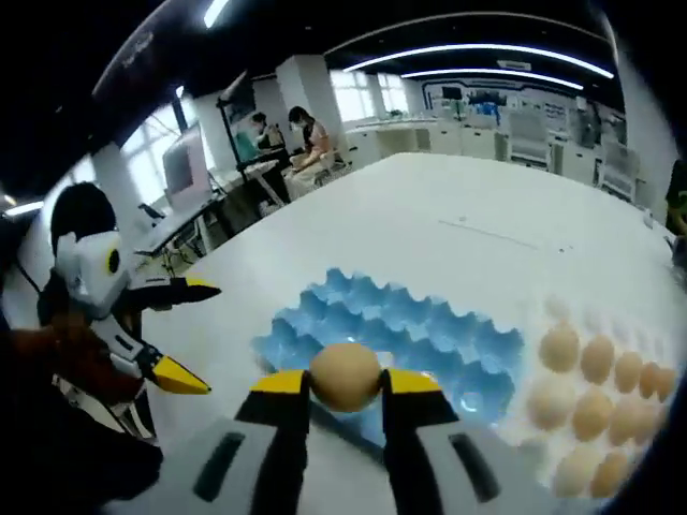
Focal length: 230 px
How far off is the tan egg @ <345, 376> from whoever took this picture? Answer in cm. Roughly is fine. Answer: 10 centimetres
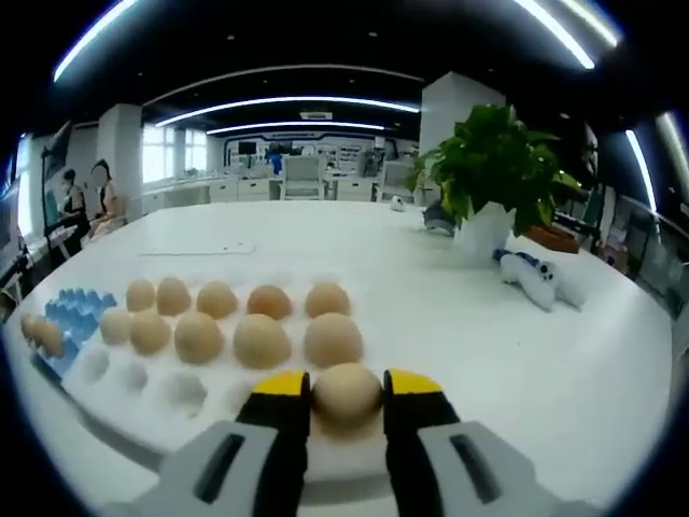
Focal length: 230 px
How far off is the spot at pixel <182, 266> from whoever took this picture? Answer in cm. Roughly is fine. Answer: 32 centimetres
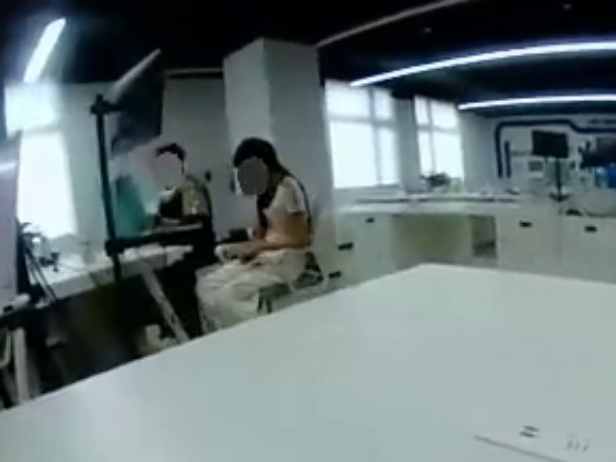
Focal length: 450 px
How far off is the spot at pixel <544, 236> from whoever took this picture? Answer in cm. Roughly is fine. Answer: 224 centimetres
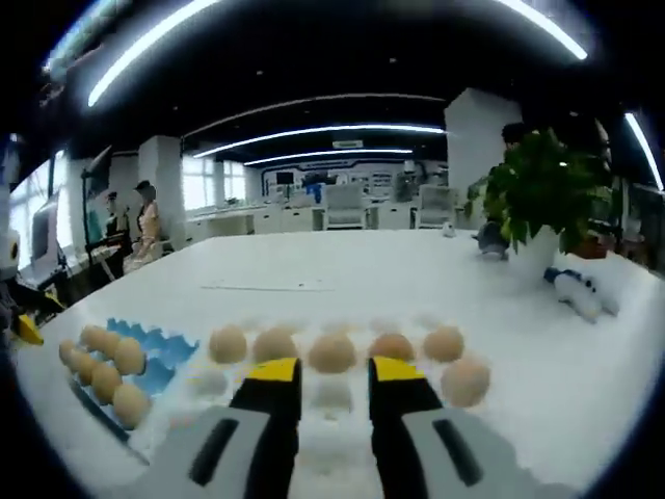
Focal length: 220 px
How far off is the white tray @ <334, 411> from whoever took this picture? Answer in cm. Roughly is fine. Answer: 13 centimetres
